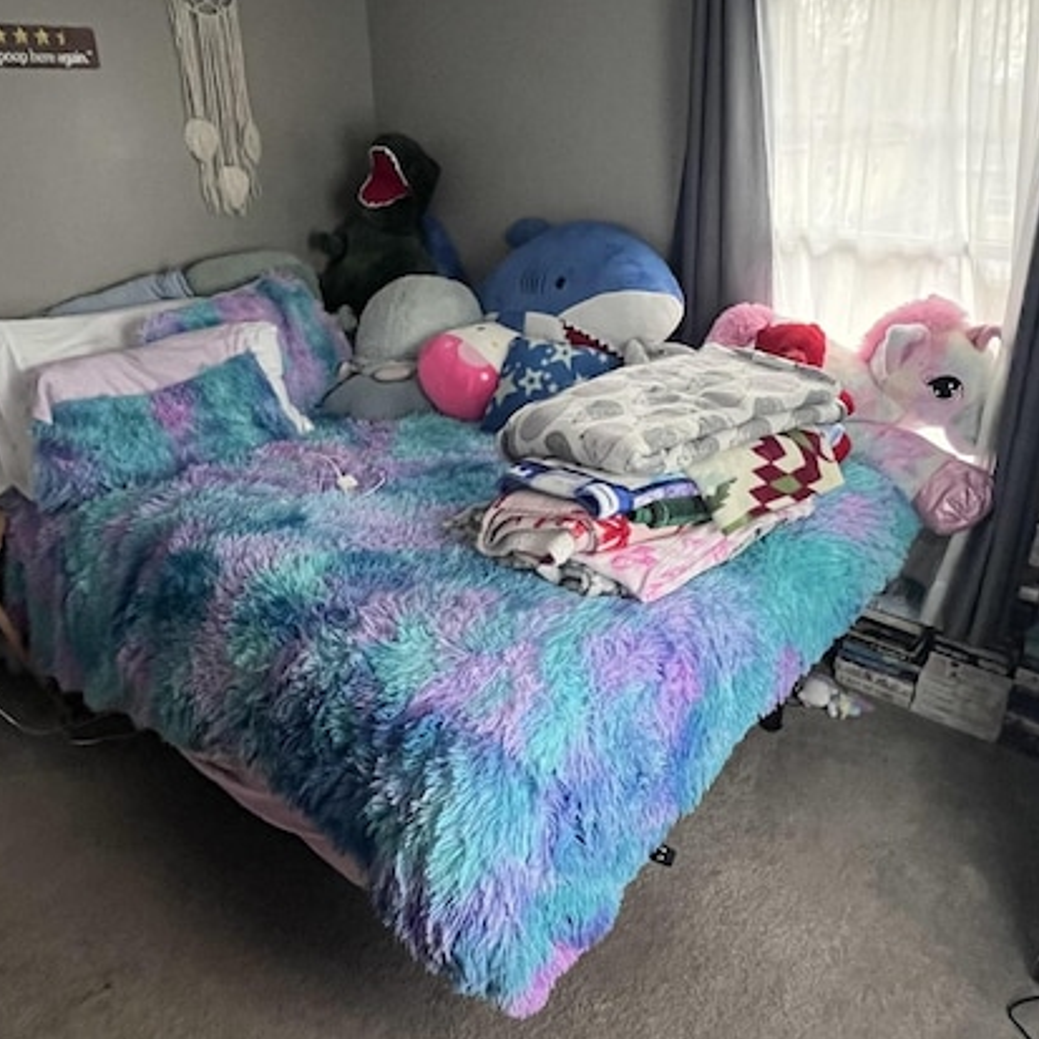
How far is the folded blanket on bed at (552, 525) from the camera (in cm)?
162.8
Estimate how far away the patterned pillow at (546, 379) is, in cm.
239.6
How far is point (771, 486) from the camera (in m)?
1.82
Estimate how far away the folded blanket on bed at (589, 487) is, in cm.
167.6
